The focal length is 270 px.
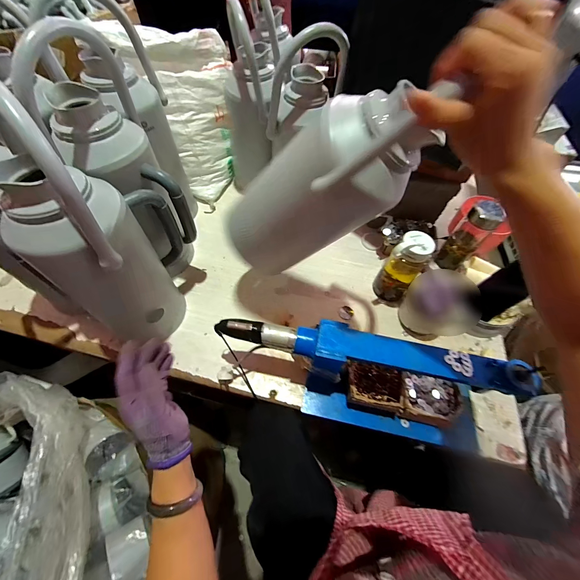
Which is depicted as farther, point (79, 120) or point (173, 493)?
point (79, 120)

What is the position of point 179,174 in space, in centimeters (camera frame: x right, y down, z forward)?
(-29.7, -31.1, 72.1)

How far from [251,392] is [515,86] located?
1.873ft

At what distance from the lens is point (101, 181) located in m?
0.405

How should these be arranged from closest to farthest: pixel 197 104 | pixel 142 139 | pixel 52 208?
pixel 52 208
pixel 142 139
pixel 197 104

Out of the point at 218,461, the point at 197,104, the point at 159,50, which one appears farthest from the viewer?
the point at 218,461

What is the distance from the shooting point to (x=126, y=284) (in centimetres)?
44.2

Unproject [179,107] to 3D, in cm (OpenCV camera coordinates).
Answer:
(-30.1, -49.8, 73.1)

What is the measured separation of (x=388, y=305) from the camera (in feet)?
2.306

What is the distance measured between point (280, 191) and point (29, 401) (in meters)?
0.732

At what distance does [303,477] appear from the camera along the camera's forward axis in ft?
1.632

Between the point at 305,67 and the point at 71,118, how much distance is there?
0.472 meters

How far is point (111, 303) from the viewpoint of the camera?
46.4 centimetres

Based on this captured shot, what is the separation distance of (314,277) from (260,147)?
1.234 feet

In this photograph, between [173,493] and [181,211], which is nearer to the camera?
[173,493]

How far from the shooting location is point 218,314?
66.3 cm

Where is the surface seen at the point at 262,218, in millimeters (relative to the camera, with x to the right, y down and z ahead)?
(-47, -123, 464)

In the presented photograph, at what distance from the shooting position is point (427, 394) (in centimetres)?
54.4

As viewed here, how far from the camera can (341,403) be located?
0.559 m

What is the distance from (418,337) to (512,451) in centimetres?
27.0

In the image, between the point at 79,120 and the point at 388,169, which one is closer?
the point at 388,169

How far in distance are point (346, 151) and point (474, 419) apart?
1.953 feet

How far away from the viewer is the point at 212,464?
0.927 metres
